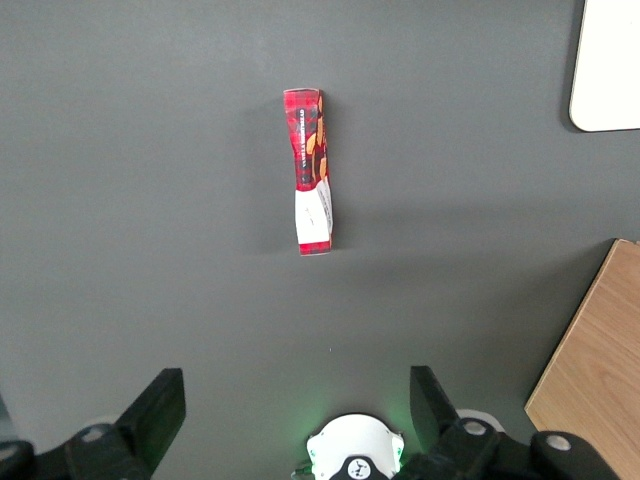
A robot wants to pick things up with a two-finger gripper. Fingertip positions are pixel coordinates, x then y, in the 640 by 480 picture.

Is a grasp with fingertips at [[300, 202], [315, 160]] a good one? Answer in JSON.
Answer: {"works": false, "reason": "too_narrow"}

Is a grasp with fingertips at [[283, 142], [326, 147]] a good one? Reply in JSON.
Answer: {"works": true}

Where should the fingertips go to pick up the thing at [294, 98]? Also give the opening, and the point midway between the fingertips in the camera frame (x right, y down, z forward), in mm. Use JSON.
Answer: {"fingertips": [[285, 172], [330, 173]], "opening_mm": 61, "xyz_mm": [-20, -96, 518]}

